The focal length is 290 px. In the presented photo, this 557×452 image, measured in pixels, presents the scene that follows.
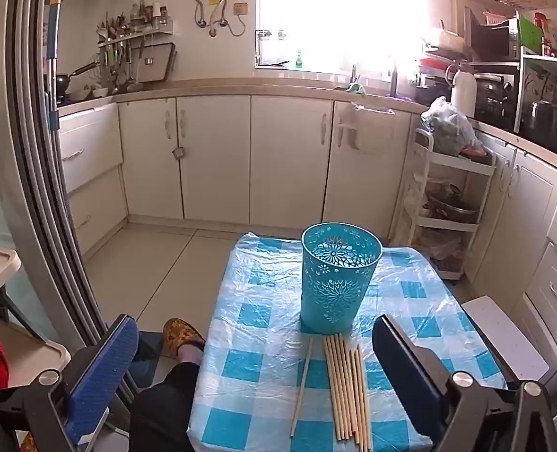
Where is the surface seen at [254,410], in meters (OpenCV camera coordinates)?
(-0.028, 0.248, 0.333)

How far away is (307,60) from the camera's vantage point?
5.275 ft

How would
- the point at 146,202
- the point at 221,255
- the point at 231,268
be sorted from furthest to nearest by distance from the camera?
1. the point at 146,202
2. the point at 221,255
3. the point at 231,268

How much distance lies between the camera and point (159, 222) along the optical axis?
5.163ft

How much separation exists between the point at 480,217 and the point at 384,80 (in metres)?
1.031

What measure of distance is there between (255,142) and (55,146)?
3.212 ft

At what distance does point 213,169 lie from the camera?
1399 mm

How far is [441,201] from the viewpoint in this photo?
1118mm

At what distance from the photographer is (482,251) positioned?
1.084 metres

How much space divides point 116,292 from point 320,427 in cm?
108.8

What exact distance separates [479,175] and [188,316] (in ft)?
4.646

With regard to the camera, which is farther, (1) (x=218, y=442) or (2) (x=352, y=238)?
(2) (x=352, y=238)

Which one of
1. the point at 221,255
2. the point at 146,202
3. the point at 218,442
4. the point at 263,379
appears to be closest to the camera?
the point at 218,442

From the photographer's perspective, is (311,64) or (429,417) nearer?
(429,417)

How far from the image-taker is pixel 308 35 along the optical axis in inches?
60.25

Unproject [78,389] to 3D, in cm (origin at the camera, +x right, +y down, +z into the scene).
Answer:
(-5.6, 4.7, 5.8)

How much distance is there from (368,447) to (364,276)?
245 mm

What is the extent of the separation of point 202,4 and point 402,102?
1.344 meters

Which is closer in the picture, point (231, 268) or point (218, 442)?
point (218, 442)

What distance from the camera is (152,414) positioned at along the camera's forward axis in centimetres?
32.1

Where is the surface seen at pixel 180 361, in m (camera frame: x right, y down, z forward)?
(-0.281, 0.395, 0.748)

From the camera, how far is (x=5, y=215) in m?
0.274

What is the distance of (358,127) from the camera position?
3.644 ft
